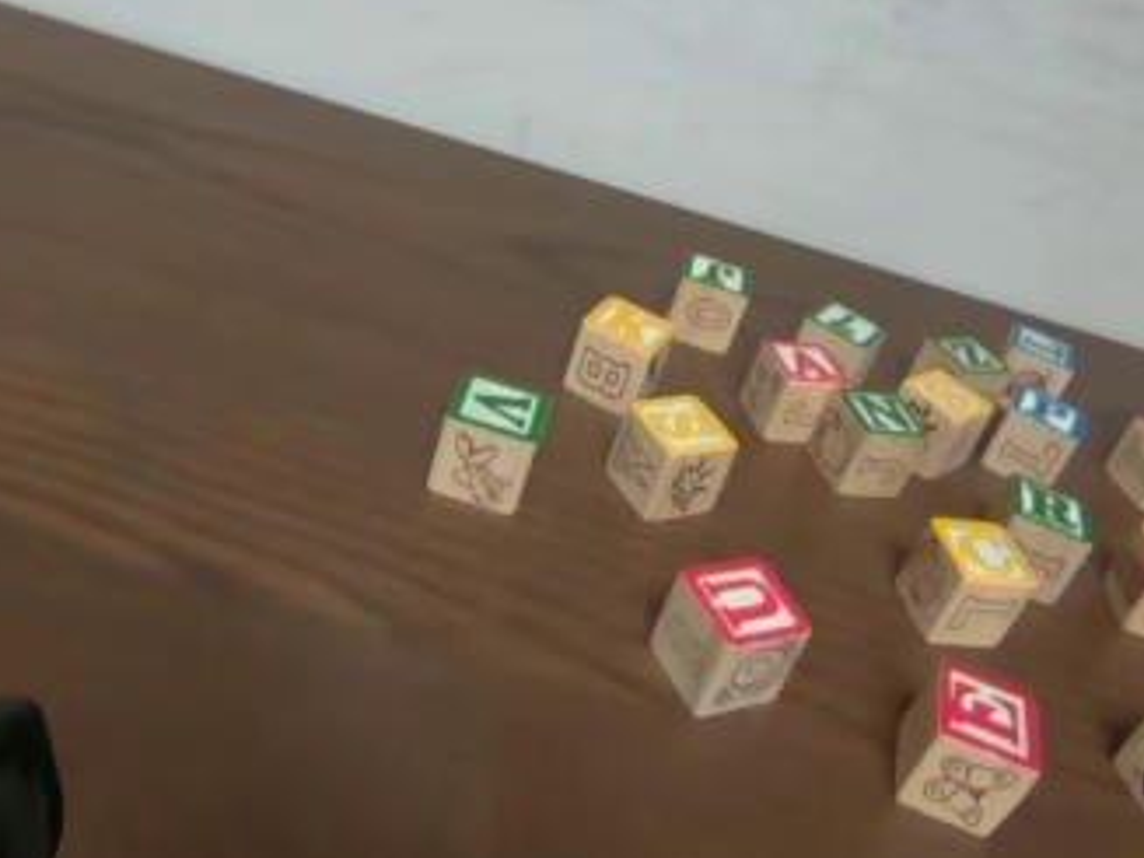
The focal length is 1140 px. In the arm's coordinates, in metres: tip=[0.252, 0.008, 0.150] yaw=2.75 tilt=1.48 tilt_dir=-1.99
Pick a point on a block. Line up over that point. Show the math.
Block: at (732, 635)
Where the gripper would land: below the picture
Offset right in the picture: about 0.080 m
Offset up in the picture: about 0.165 m
Picture right, in the arm's axes = (cos(yaw), sin(yaw)) = (cos(2.75), sin(2.75)) = (-0.924, 0.382)
Picture up, in the arm's axes = (-sin(yaw), cos(yaw)) = (-0.382, -0.924)
Move = offset right * picture right + offset up * picture up = 0.080 * (-0.924, 0.382) + 0.165 * (-0.382, -0.924) = (-0.137, -0.122) m
Target = tip + move = (0.252, 0.008) + (-0.137, -0.122) = (0.115, -0.114) m
Distance to move = sqrt((-0.137)^2 + (-0.122)^2) = 0.183 m
Lined up before the move (within 0.02 m)? 0.183 >= 0.02, so no
